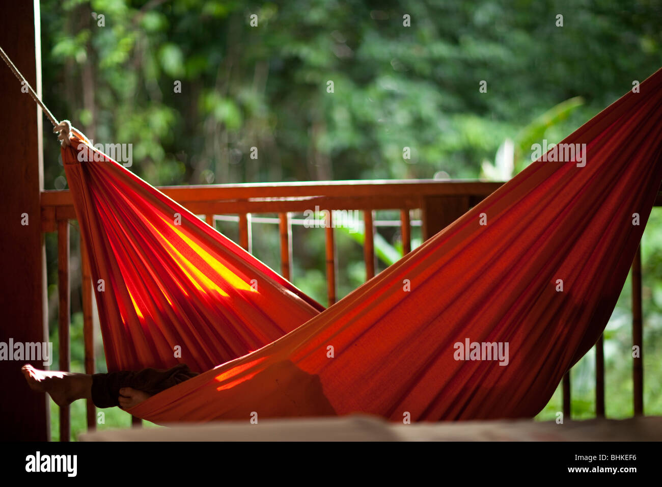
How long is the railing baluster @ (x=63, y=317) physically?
0.72 metres
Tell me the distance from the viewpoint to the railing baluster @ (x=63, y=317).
2.68 metres
